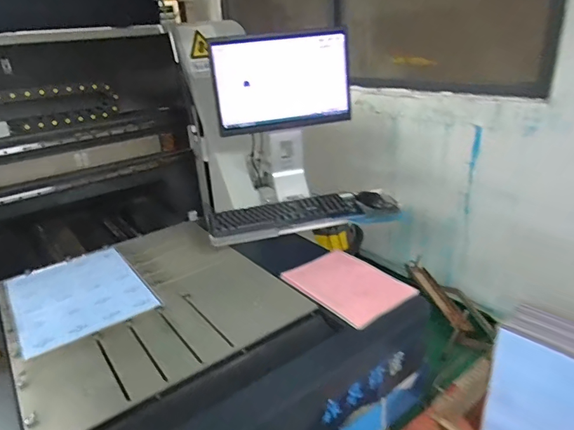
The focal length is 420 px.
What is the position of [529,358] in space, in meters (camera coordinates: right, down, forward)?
(0.508, 0.300, 0.893)

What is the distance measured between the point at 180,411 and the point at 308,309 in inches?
15.17

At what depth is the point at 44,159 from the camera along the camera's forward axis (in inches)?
62.70

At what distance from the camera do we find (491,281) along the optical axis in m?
1.960

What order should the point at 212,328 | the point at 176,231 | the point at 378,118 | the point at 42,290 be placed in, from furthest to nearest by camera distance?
1. the point at 378,118
2. the point at 176,231
3. the point at 42,290
4. the point at 212,328

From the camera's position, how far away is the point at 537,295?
1.869m

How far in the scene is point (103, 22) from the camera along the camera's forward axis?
1590mm

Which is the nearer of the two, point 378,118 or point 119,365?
point 119,365

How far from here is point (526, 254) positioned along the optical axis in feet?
6.015

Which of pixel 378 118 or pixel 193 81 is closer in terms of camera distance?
pixel 193 81

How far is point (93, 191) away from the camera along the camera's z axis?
1712 millimetres

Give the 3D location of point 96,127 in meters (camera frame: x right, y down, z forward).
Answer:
(-0.765, -0.352, 1.687)

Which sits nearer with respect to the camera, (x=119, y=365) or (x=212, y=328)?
(x=119, y=365)

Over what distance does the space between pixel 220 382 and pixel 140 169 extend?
1170 millimetres

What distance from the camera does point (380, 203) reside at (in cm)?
133.5

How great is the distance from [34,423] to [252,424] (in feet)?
1.337

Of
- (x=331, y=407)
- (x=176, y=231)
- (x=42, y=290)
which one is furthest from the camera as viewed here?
(x=176, y=231)

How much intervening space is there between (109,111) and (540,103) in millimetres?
1640

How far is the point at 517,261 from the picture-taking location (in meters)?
1.870

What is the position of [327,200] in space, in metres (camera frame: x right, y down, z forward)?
(0.132, -0.048, 1.370)

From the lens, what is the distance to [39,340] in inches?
40.17

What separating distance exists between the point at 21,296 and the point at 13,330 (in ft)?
0.507

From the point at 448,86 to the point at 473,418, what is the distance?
133.2 centimetres
